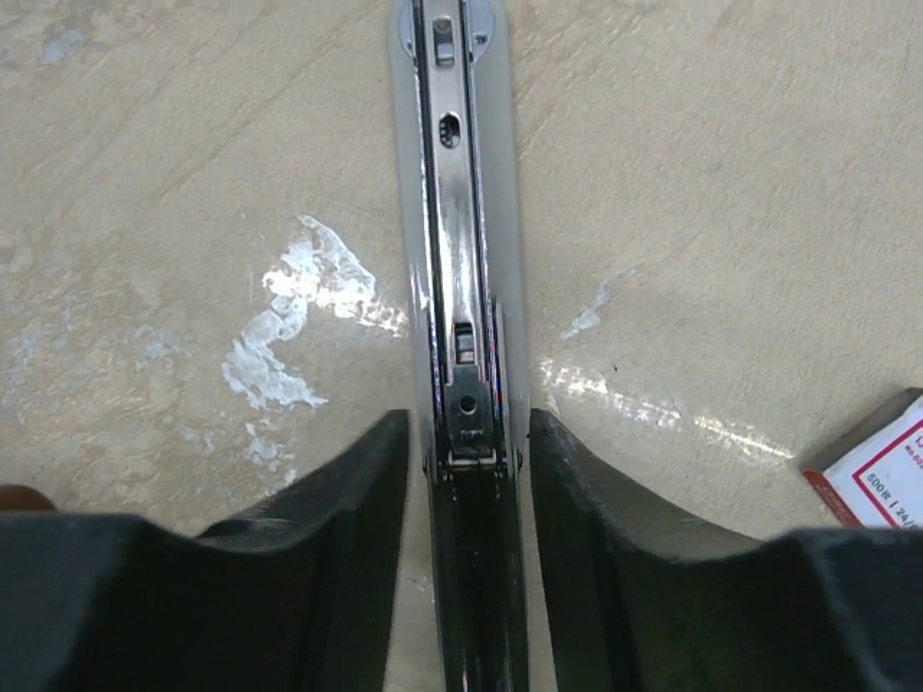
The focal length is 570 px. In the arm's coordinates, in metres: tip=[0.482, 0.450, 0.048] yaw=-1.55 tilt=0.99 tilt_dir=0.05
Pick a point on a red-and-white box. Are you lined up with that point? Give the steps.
Red-and-white box: pixel (867, 475)
Where the gripper would land, going straight down: (467, 423)
Error right in the picture: about 0.112 m
Error up in the picture: about -0.015 m
Picture right, in the arm's axes = (cos(yaw), sin(yaw)) = (cos(-1.55), sin(-1.55)) = (0.021, -1.000)
Picture up, in the arm's axes = (-sin(yaw), cos(yaw)) = (1.000, 0.021)
Move = error right * picture right + error up * picture up = 0.112 * (0.021, -1.000) + (-0.015) * (1.000, 0.021) = (-0.013, -0.112) m
New position = tip + move = (0.482, 0.450) + (-0.013, -0.112) = (0.469, 0.338) m
Distance to move = sqrt((-0.013)^2 + (-0.112)^2) = 0.113 m
Lined up (within 0.02 m)? 0.113 >= 0.02, so no
